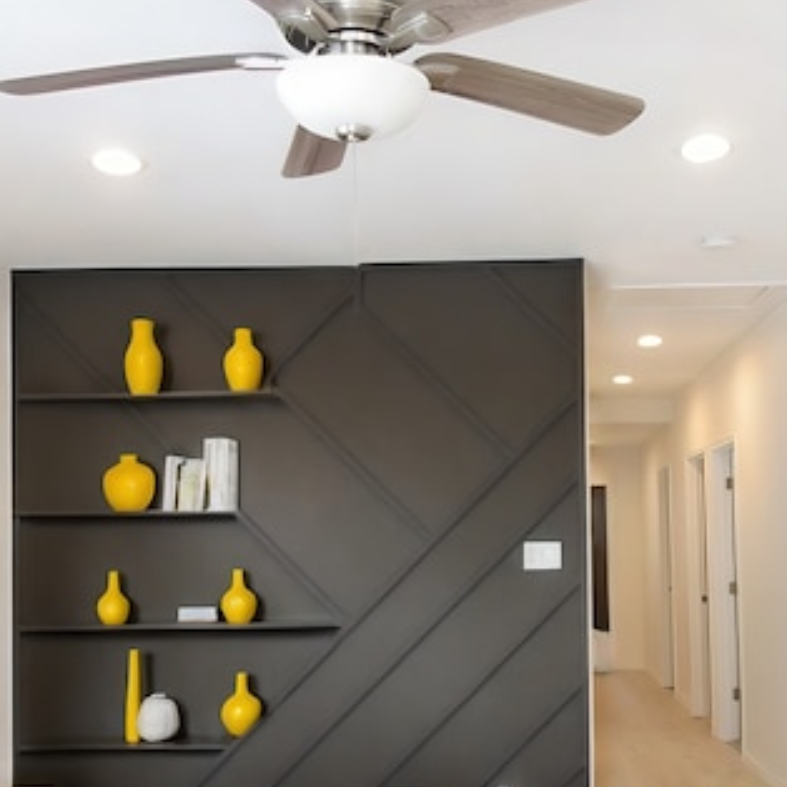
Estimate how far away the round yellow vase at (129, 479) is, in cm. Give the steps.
Edges: (129, 453), (129, 513)
True size: about 25.9 cm
Size in pixels = 513 - 453 = 60 px
Focal length: about 1070 px
Depth = focal length * true size / size in pixels = 1070 * 25.9 / 60 = 461.9 cm
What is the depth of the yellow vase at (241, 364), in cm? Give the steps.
Edges: (243, 327), (243, 393)
True size: about 28.2 cm
Size in pixels = 393 - 327 = 66 px
Depth = focal length * true size / size in pixels = 1070 * 28.2 / 66 = 457.2 cm
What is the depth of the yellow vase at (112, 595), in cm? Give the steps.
Edges: (107, 571), (126, 625)
True size: about 24.2 cm
Size in pixels = sqrt((126 - 107)^2 + (625 - 571)^2) = 57 px
Depth = focal length * true size / size in pixels = 1070 * 24.2 / 57 = 454.3 cm
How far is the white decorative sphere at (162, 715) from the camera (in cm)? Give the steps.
Edges: (159, 692), (159, 743)
True size: about 21.6 cm
Size in pixels = 743 - 692 = 51 px
Depth = focal length * true size / size in pixels = 1070 * 21.6 / 51 = 453.2 cm
